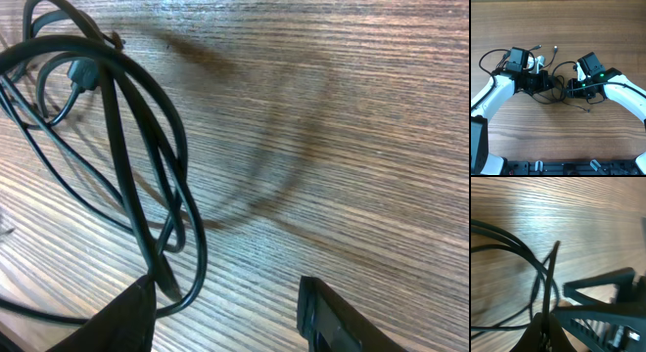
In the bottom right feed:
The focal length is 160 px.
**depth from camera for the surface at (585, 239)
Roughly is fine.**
around 26 cm

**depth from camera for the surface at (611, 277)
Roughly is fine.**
around 17 cm

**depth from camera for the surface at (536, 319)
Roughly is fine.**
around 8 cm

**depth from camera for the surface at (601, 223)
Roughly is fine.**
around 29 cm

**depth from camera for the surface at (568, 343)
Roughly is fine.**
around 6 cm

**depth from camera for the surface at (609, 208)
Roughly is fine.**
around 30 cm

